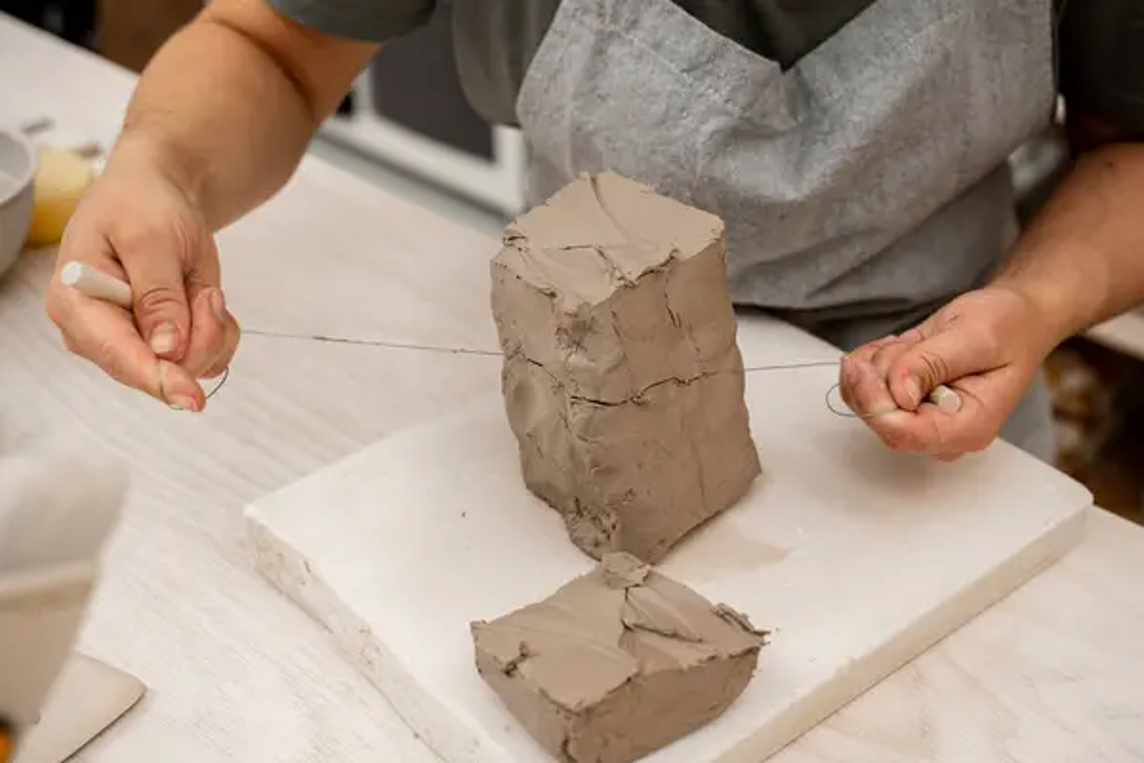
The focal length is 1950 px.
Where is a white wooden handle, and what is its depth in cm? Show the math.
Position in the image: (96, 283)
Edge pixels: (61, 269), (130, 300)
Apparent size = sqrt((130 - 61)**2 + (300 - 269)**2) = 76 px
Real size ~ 4.2 cm
Distance from the camera = focal length * real size / apparent size = 1950 * 4.2 / 76 = 107.8 cm
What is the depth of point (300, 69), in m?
1.368
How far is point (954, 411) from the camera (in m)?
1.107
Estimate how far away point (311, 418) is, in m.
1.235
